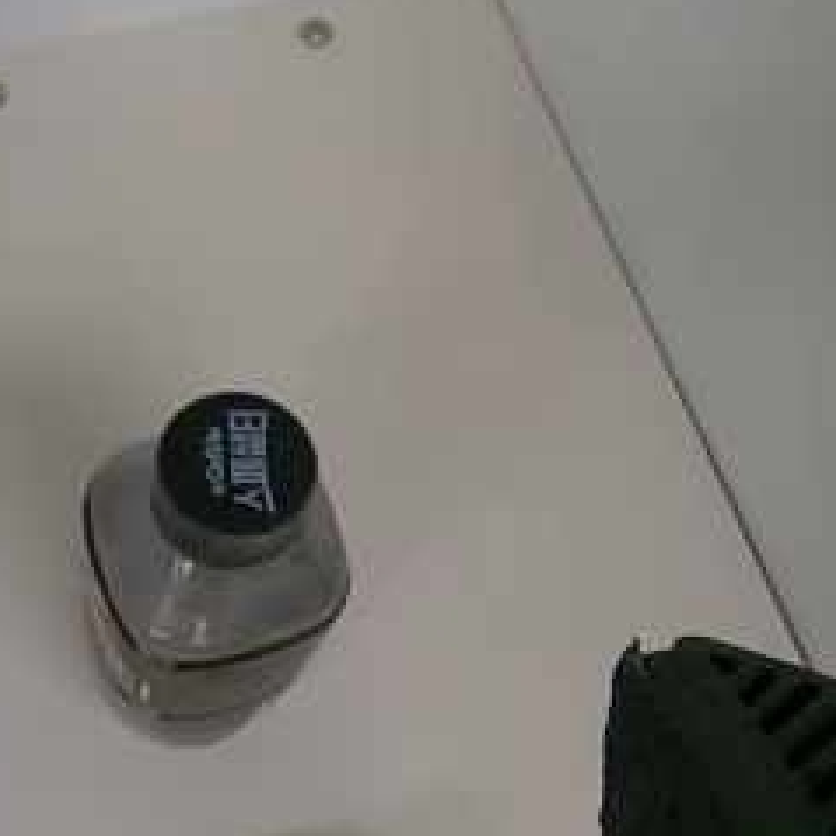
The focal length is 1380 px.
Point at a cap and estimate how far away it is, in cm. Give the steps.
Location: (239, 463)
Edge pixels: (237, 393), (237, 561)
Size in the image = 561 - 393 = 168 px
Real size ≈ 4.1 cm
Depth = focal length × real size / size in the image = 1380 × 4.1 / 168 = 33.7 cm
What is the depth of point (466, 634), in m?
0.495
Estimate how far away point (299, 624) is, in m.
0.362
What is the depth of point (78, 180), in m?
0.542
